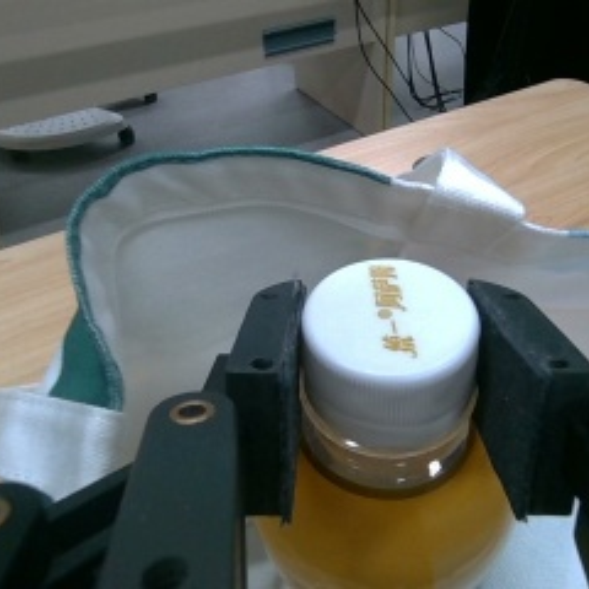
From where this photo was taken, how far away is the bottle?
Depth: 8.2 centimetres.
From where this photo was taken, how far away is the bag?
Depth: 15.9 centimetres.
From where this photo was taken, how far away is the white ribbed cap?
Depth: 8.6 centimetres.
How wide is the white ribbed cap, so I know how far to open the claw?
My estimate is 2.7 centimetres.
